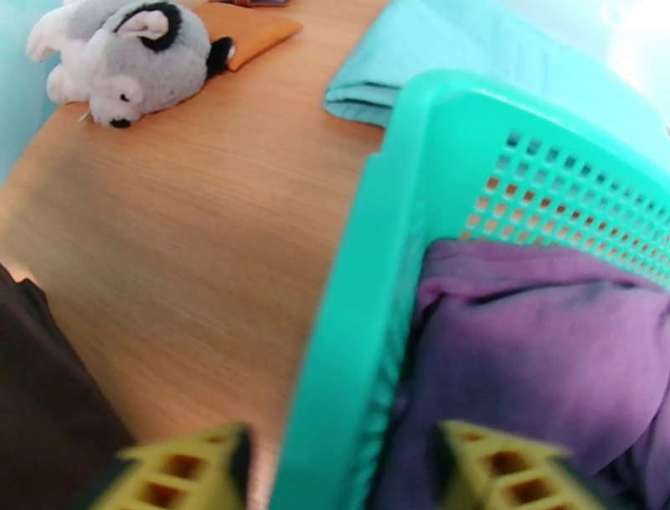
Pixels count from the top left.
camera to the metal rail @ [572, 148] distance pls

I'd need a view that shows the metal rail, and this one doesn't.

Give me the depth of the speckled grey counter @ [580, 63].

I don't see any speckled grey counter in this image.

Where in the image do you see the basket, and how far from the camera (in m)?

[469, 109], 0.13 meters

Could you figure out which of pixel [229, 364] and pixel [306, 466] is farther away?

It would be pixel [229, 364].

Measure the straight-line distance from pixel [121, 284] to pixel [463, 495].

That's roughly 0.21 meters.

